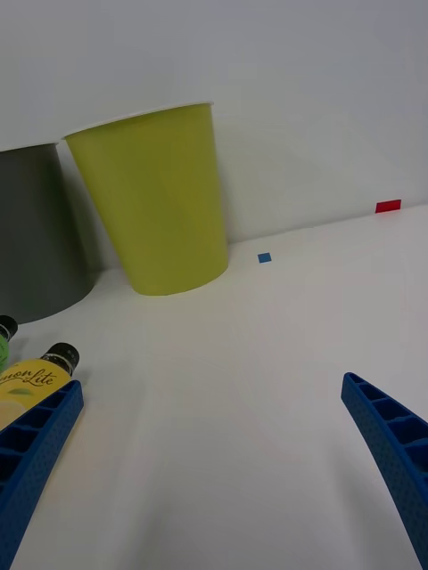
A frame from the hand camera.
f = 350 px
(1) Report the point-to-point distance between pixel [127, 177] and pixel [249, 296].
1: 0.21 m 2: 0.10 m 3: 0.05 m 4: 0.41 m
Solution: 1
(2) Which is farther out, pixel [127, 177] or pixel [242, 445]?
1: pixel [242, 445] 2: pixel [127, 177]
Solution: 2
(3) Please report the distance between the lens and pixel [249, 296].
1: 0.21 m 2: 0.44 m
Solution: 2
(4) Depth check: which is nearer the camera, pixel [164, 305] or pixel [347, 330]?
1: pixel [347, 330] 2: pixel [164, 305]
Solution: 1
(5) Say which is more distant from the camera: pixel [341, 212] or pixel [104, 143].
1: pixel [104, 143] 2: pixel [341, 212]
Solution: 2
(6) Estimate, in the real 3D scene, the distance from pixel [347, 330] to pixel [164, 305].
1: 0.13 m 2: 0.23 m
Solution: 2
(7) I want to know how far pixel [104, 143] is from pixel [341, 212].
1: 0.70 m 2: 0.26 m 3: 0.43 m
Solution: 3
